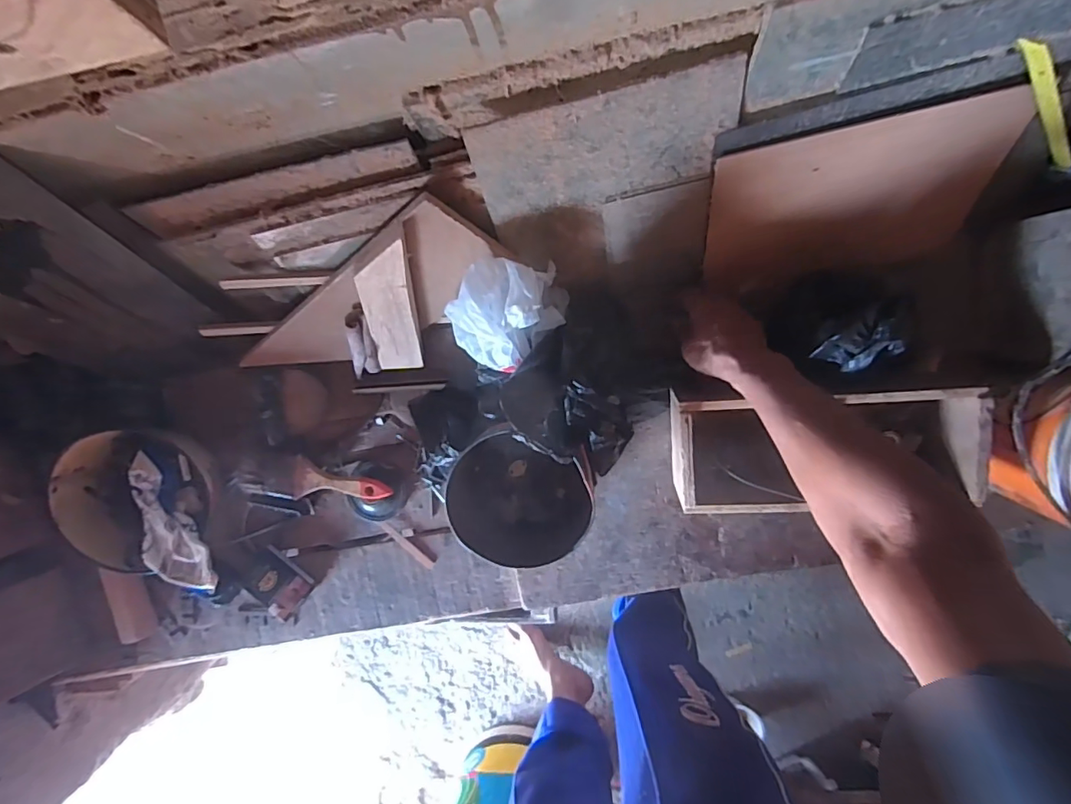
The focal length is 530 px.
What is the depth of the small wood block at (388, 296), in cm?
58.3
